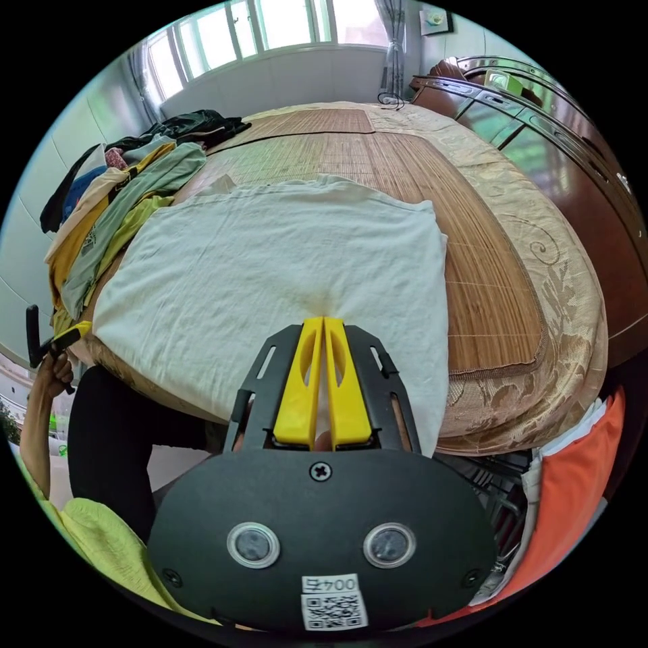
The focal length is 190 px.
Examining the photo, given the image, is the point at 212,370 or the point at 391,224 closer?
the point at 212,370

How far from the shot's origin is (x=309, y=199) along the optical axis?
0.811 feet

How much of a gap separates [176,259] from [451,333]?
395mm

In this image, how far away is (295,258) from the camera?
0.677 ft

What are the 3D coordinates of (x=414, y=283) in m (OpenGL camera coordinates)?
(0.090, 0.043, -0.168)

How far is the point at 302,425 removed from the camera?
0.06 meters

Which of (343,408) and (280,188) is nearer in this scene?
(343,408)

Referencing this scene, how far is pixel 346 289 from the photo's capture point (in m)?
0.18

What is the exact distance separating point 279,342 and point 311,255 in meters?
0.14

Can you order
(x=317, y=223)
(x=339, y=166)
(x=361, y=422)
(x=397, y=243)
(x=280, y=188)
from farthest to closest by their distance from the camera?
1. (x=339, y=166)
2. (x=280, y=188)
3. (x=317, y=223)
4. (x=397, y=243)
5. (x=361, y=422)

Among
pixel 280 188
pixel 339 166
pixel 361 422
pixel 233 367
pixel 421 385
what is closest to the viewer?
pixel 361 422

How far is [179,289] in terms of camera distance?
21.4 centimetres

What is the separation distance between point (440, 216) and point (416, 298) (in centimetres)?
19.0

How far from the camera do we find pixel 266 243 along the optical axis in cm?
22.3

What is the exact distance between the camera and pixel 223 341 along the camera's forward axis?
18.0cm

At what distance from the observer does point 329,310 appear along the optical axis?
0.18 m

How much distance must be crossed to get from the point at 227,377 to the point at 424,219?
1.007 ft

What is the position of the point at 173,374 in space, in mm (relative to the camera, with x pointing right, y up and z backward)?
(-171, -54, -172)

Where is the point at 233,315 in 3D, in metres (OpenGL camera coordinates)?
(-0.096, 0.013, -0.189)

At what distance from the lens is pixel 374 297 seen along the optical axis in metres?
0.17

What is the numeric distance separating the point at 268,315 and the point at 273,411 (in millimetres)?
130

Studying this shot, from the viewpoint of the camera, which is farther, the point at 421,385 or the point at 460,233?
the point at 460,233

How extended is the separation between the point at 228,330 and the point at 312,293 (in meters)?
0.10
